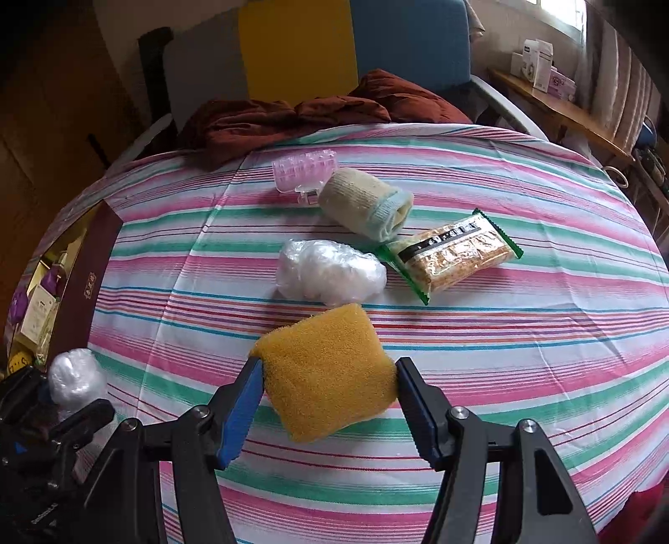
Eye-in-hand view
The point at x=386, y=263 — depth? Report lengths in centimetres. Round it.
20 centimetres
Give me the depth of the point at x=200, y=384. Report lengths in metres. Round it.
0.16 metres
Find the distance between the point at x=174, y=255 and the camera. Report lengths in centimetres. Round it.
23 centimetres
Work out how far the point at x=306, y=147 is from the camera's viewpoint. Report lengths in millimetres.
299 millimetres
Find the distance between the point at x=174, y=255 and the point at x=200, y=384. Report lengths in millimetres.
142 millimetres
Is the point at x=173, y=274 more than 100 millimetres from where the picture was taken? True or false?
True
